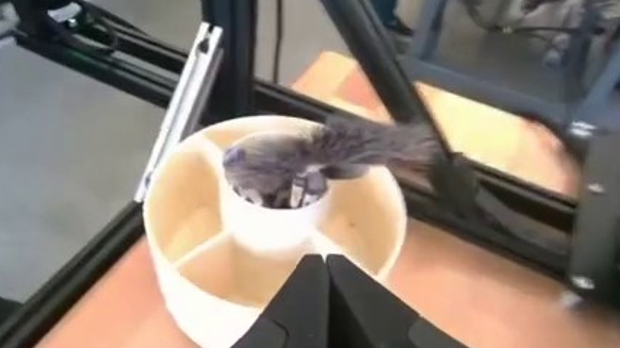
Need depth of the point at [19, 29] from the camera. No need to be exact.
The point at [19, 29] sits about 46 centimetres away.
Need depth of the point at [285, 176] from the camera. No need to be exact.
The point at [285, 176] sits about 23 centimetres away.
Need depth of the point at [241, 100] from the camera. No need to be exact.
The point at [241, 100] sits about 38 centimetres away.
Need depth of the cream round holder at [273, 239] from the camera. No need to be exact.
The cream round holder at [273, 239] sits about 24 centimetres away.
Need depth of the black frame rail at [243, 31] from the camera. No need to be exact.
The black frame rail at [243, 31] sits about 34 centimetres away.
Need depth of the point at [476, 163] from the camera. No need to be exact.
The point at [476, 163] sits about 41 centimetres away.
